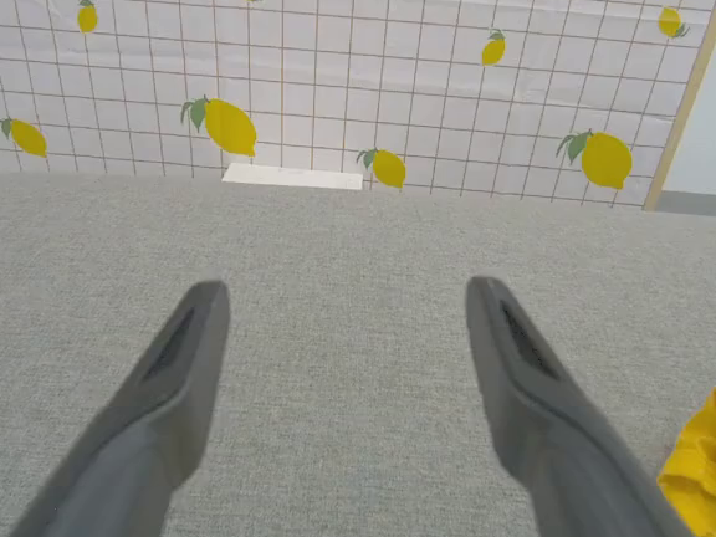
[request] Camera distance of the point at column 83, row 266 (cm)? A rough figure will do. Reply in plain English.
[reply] The distance from the camera to the point at column 83, row 266 comes out to 34 centimetres.
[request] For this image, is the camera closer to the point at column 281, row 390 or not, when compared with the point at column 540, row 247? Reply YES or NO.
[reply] YES
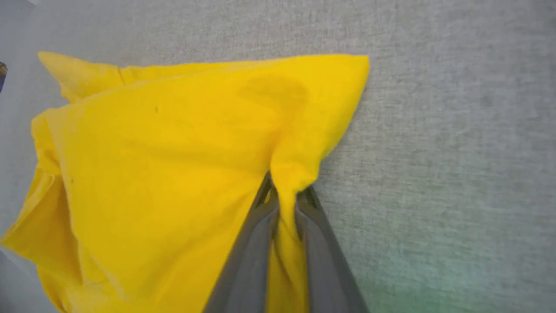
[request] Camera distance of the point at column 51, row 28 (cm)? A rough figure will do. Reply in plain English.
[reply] The distance from the camera to the point at column 51, row 28 comes out to 22 centimetres.
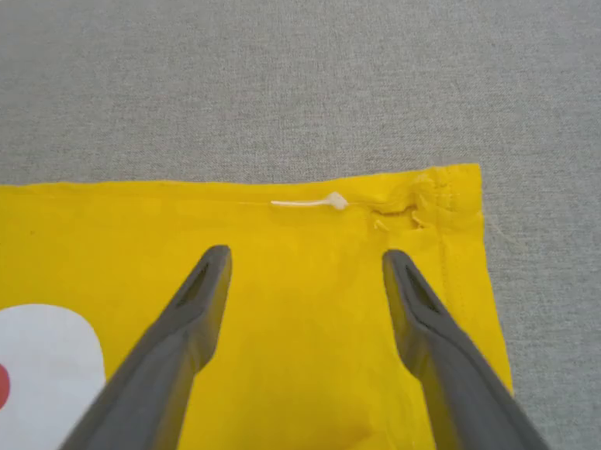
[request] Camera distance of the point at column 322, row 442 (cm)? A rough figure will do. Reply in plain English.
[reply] The distance from the camera to the point at column 322, row 442 comes out to 13 centimetres.
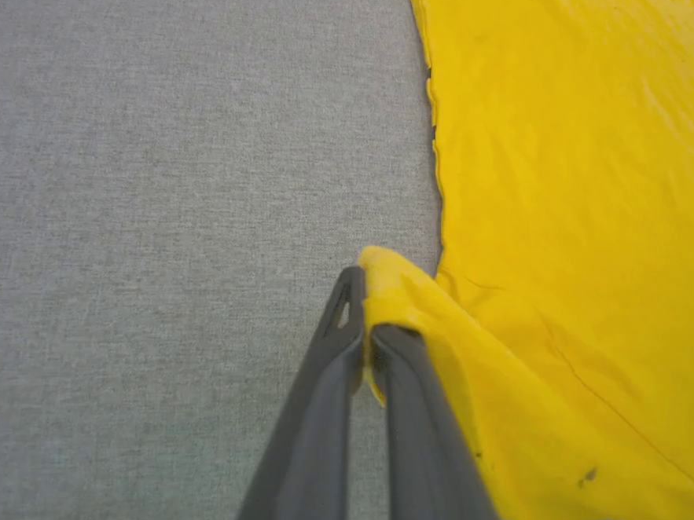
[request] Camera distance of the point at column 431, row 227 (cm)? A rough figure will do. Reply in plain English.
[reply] The distance from the camera to the point at column 431, row 227 comes out to 18 centimetres.
